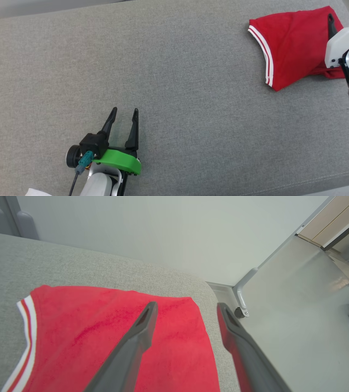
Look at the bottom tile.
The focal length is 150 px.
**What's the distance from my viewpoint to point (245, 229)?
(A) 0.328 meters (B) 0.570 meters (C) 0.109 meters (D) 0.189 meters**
(B) 0.570 meters

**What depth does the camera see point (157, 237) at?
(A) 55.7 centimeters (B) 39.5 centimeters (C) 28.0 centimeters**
(A) 55.7 centimeters

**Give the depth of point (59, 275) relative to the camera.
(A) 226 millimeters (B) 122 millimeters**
(A) 226 millimeters

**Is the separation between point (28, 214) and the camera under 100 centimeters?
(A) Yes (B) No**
(A) Yes

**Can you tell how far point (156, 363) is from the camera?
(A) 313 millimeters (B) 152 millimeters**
(B) 152 millimeters

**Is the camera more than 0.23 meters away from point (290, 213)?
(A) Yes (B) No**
(A) Yes

